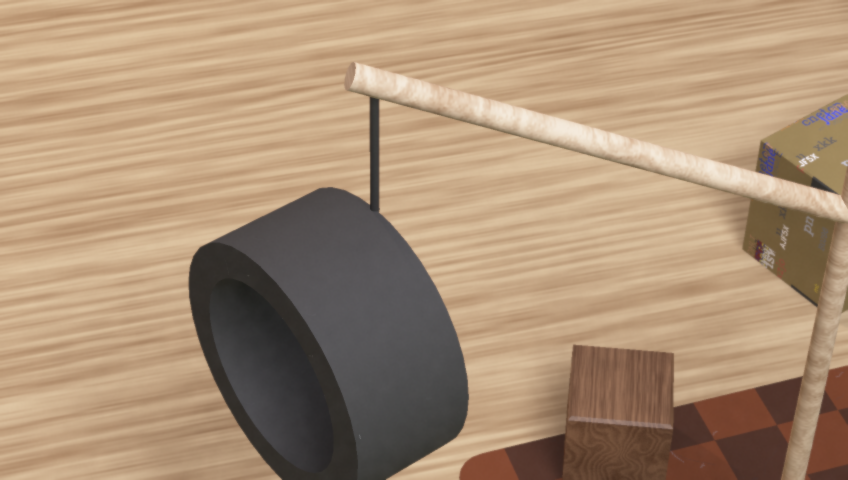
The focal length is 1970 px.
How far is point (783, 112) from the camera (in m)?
1.150
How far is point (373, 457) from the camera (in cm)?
66.4
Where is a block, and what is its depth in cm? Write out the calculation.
Position in the image: (618, 414)
Endpoints: (567, 412), (672, 419)
Size in pixels = √((672 − 567)² + (419 − 412)²) = 105 px
Actual size ≈ 4.8 cm
Depth = focal length × actual size / size in pixels = 1970 × 4.8 / 105 = 90.1 cm
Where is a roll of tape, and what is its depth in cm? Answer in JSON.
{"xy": [345, 332], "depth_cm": 64.9}
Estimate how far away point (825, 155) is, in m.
1.000
